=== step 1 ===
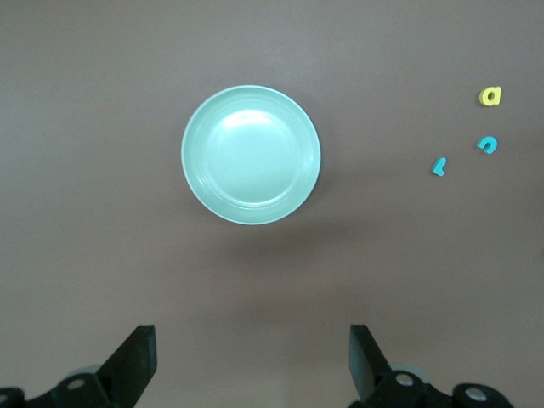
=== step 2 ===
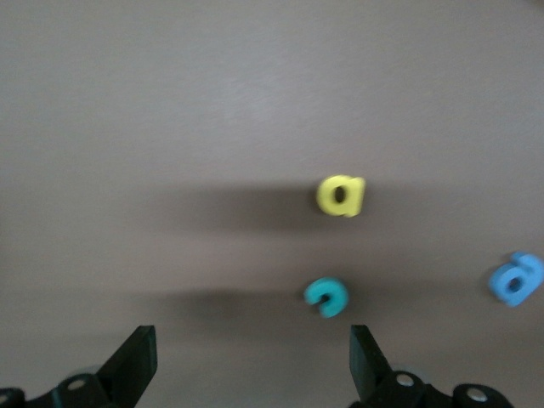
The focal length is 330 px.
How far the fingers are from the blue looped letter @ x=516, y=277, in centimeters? about 17.8cm
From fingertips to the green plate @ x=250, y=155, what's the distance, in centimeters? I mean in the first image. about 34.6cm
